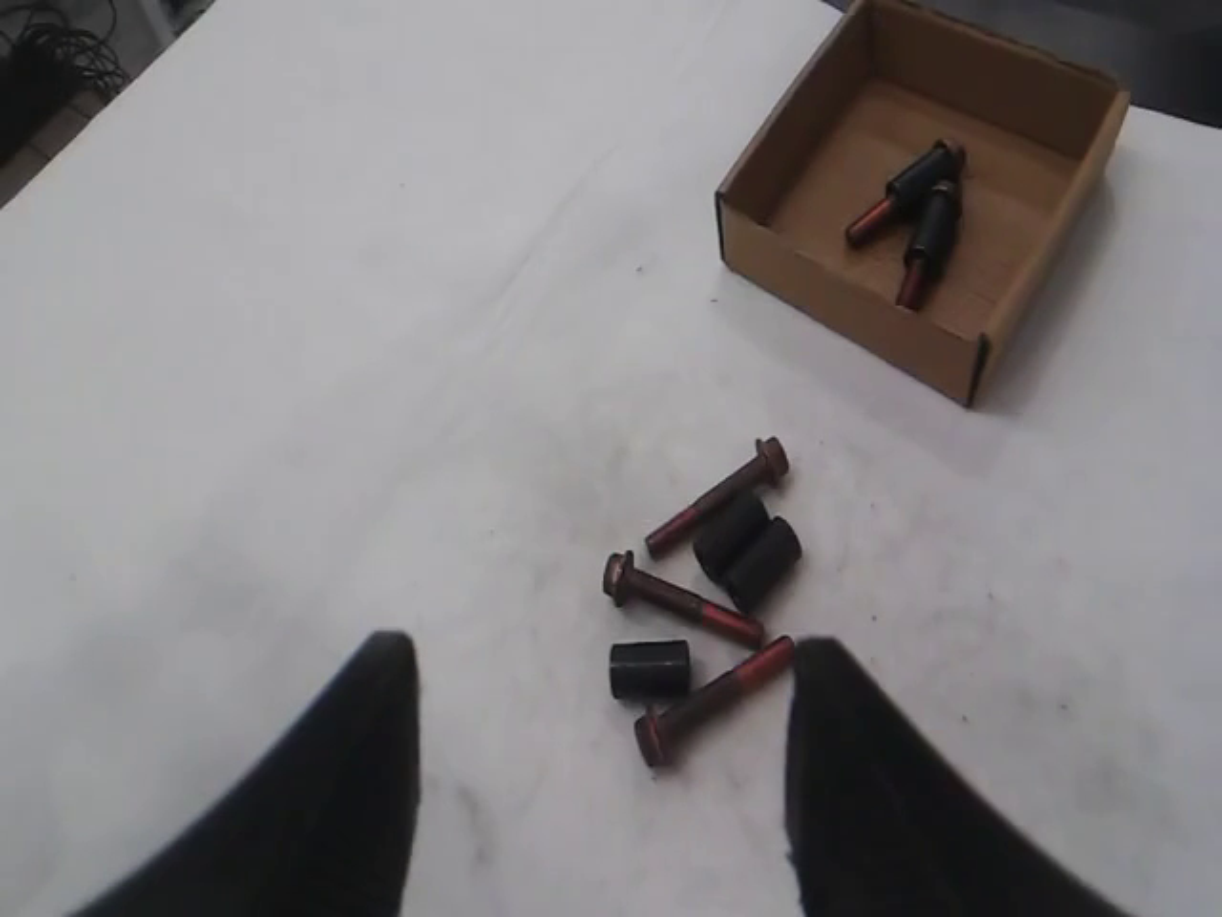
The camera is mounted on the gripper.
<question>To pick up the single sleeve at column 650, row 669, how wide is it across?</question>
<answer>2.1 centimeters</answer>
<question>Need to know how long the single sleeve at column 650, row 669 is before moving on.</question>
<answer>3.1 centimeters</answer>
